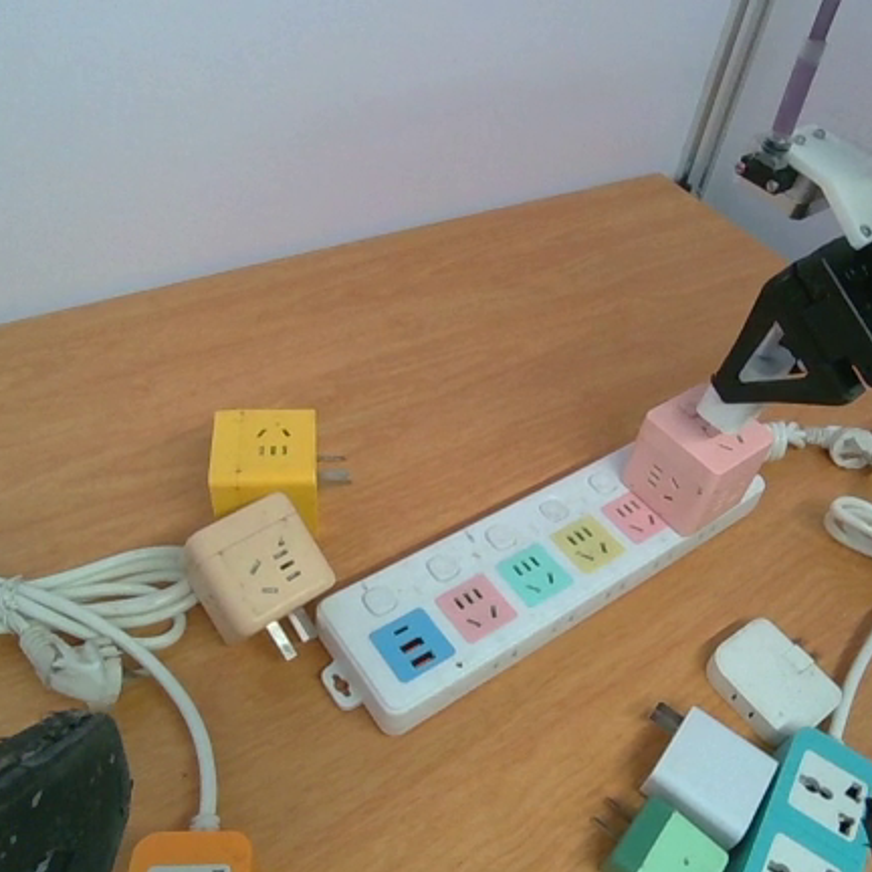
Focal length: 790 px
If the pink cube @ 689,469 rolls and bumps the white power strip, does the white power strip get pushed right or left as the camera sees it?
left
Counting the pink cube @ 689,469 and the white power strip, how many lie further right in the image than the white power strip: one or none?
one
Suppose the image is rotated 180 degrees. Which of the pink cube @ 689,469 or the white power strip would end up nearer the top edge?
the white power strip
